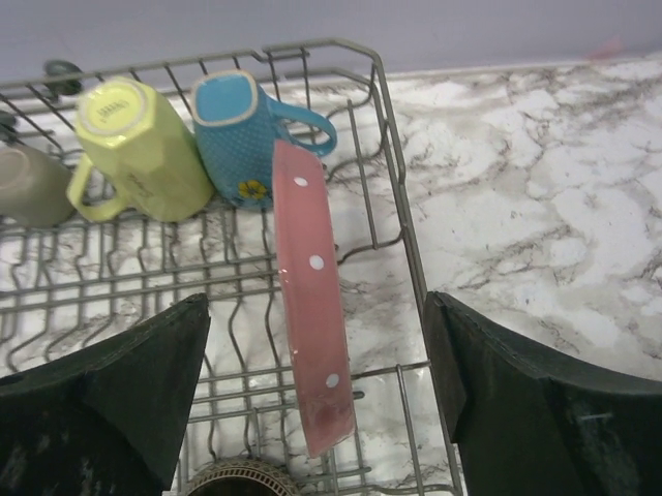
Prompt: Determine the axial distance between the fingertips and the pink plate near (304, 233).
A) 29 millimeters
B) 43 millimeters
Response: B

Prompt: Estimate how far the pink plate sits to the left or right of the gripper tips. [millimeters]
Response: 7 millimeters left

